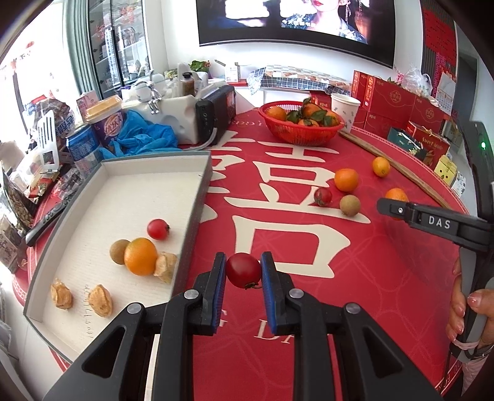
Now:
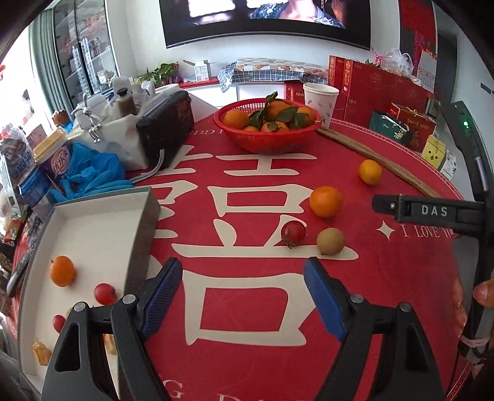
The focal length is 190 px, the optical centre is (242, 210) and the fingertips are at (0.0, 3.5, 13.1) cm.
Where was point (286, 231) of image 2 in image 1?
[318, 194]
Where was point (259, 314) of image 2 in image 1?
[297, 250]
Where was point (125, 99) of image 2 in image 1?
[188, 81]
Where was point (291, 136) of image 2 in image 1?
[322, 131]
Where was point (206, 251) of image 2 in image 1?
[254, 204]
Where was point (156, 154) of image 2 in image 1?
[208, 131]
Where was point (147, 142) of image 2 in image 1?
[204, 120]
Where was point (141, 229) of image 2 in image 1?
[202, 183]
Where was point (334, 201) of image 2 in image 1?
[353, 178]
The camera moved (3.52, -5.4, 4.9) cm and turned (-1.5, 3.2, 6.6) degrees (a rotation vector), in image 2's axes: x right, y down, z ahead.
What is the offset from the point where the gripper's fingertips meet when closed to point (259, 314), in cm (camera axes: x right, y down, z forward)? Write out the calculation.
Same point in image 1: (297, 250)
Lens distortion: too large to triangulate
Estimated depth ≈ 13.6 cm
Right of the camera ≈ 1.4 cm
Down from the camera ≈ 8.3 cm
From the fingertips = (right, down, depth) - fingertips = (1.4, 8.3, 13.6) - (0.0, 3.5, 13.1) = (1.4, 4.8, 0.5) cm
If I closed now, would that point be between the fingertips? no
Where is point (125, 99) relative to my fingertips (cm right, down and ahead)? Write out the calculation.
Same point in image 1: (188, 81)
Lens distortion: too large to triangulate
Estimated depth ≈ 19.1 cm
Right of the camera ≈ -16.2 cm
Down from the camera ≈ -15.4 cm
From the fingertips = (right, down, depth) - fingertips = (-16.2, -15.4, 19.1) - (0.0, 3.5, 13.1) = (-16.2, -18.9, 6.0) cm
If I closed now, would that point be between the fingertips? no
